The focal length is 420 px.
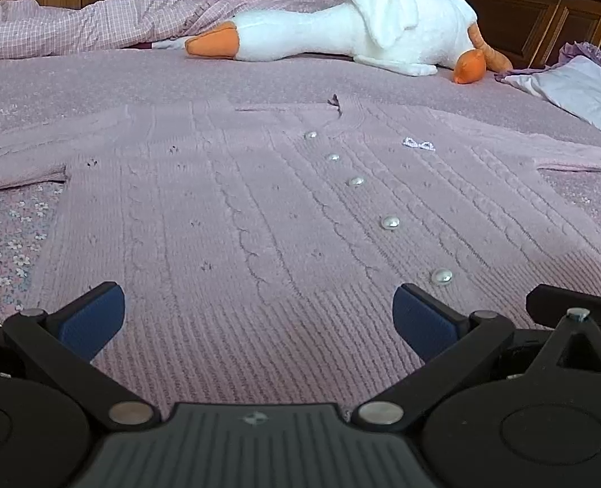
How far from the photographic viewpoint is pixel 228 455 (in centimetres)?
5.4

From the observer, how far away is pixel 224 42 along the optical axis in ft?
2.67

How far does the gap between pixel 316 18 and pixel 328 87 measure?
1.131ft

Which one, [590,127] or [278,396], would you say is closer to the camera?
[278,396]

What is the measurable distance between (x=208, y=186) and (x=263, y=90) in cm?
38.2

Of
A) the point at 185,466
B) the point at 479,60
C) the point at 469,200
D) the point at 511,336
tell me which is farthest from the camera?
the point at 479,60

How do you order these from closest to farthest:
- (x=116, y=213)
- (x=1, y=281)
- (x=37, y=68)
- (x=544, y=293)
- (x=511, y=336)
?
(x=511, y=336) → (x=544, y=293) → (x=1, y=281) → (x=116, y=213) → (x=37, y=68)

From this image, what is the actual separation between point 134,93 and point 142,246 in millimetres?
432

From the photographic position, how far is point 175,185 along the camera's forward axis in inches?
12.35

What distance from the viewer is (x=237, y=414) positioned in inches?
2.47

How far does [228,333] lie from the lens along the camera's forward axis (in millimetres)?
196

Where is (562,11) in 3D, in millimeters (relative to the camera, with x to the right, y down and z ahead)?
(982, -791, 1146)

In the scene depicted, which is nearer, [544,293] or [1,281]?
[544,293]

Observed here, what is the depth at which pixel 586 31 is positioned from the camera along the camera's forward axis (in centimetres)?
105.0

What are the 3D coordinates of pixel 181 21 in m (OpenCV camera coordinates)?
(-0.316, -0.596, 0.998)

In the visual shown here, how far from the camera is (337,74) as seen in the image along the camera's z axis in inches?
32.27

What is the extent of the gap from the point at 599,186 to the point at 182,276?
49.0 centimetres

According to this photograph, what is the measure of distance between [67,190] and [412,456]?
30.2cm

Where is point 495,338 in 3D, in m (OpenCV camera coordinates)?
(0.044, 0.022, 0.086)

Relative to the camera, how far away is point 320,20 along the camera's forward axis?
920 mm

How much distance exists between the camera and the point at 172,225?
0.27 meters

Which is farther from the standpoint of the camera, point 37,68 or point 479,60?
point 479,60

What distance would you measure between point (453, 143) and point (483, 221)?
0.646 ft
